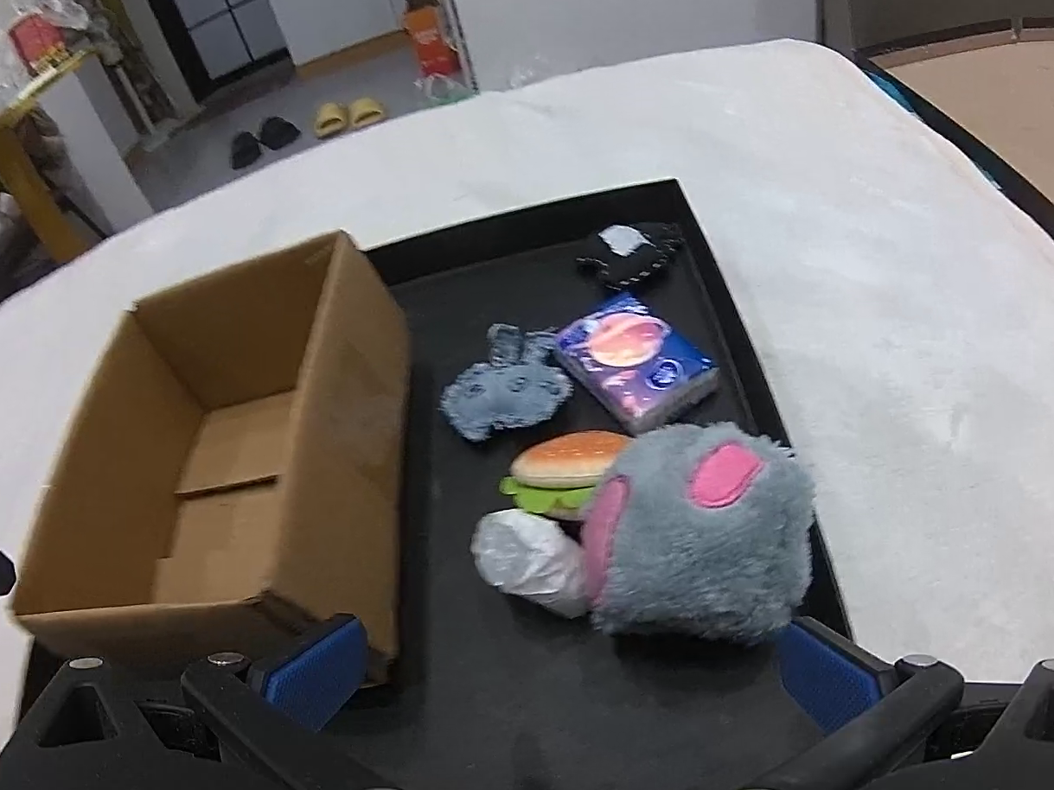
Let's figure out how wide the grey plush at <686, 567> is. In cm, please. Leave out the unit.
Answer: 5.8
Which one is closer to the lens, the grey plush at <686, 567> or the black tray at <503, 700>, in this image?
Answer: grey plush
